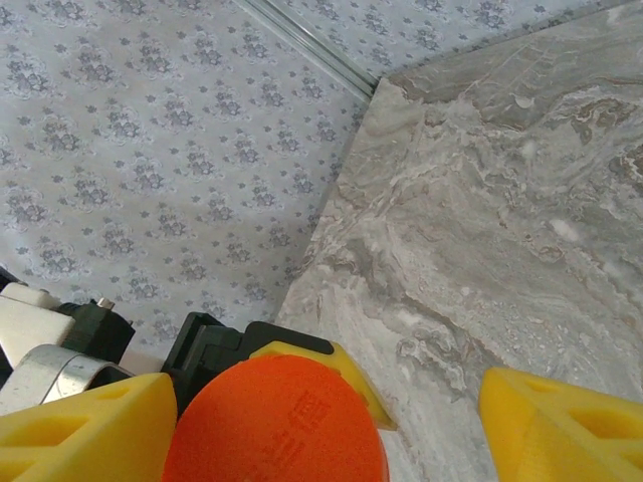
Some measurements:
distance camera pixel <115, 139>
[A] 61 cm [B] 31 cm
A
Distance of the cap @ <276, 423> from the lens?
[A] 9 cm [B] 14 cm
A
Find the depth of pixel <155, 400>.
[A] 36 cm [B] 17 cm [C] 73 cm [D] 8 cm
D
